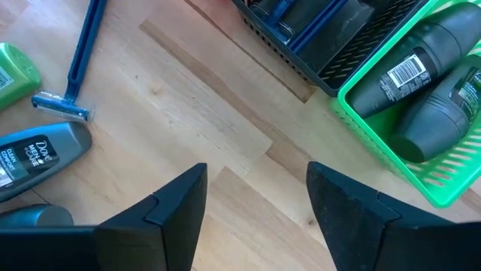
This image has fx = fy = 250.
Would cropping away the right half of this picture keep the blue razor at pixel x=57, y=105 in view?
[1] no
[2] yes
[2]
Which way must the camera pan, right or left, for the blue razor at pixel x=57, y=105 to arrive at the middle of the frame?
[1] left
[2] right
[1]
